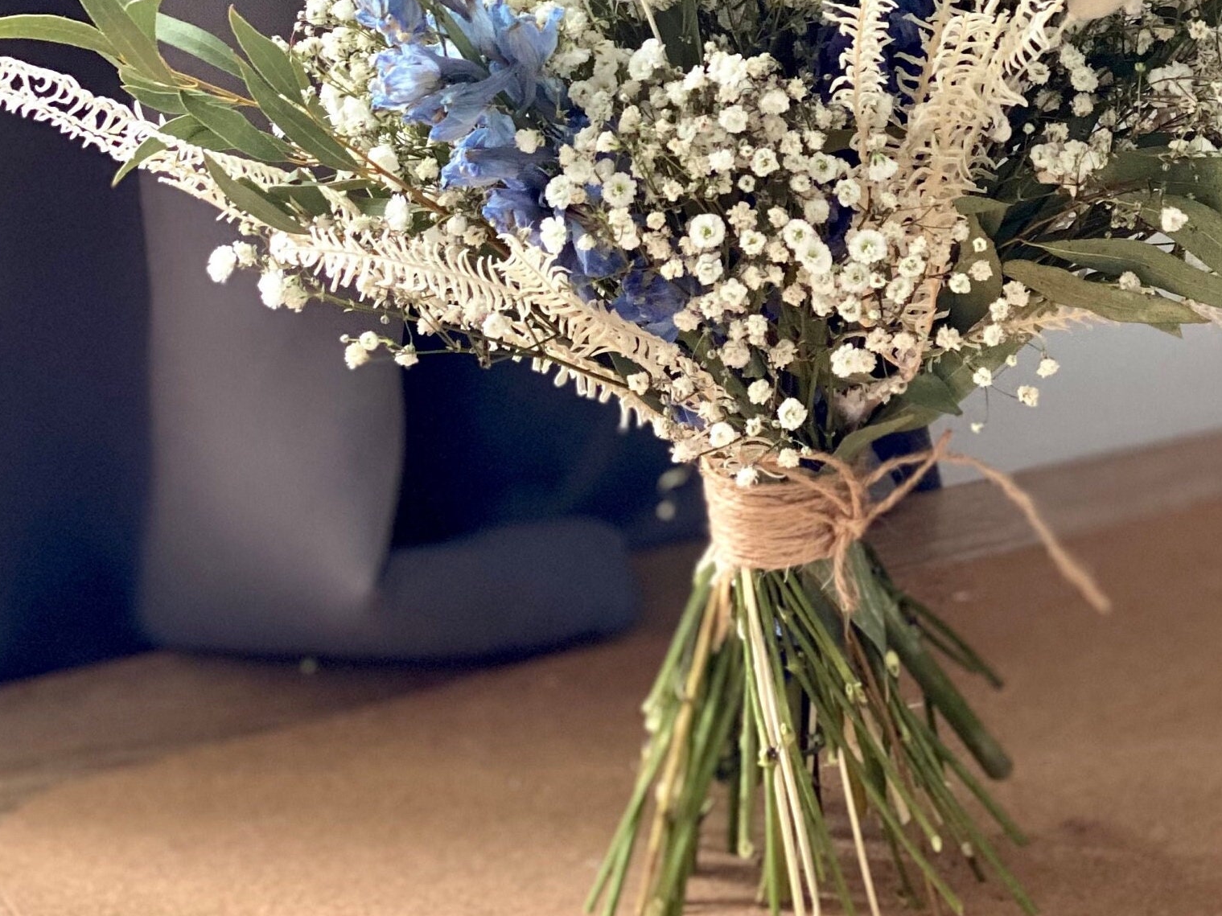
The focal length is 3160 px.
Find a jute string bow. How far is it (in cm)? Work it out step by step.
Pixel: (850, 516)
Edges: (709, 511), (1048, 525)
Apparent size = sqrt((1048 - 709)^2 + (525 - 511)^2) = 339 px
Real size ≈ 7.5 cm
Depth = focal length * real size / apparent size = 3160 * 7.5 / 339 = 69.9 cm
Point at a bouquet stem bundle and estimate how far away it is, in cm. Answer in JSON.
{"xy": [815, 754], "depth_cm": 72.5}
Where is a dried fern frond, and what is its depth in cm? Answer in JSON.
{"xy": [371, 249], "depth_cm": 64.6}
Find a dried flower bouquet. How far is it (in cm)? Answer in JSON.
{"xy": [770, 39], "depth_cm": 64.9}
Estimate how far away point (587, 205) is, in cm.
62.7
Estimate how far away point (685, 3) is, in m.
0.64
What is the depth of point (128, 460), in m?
0.88
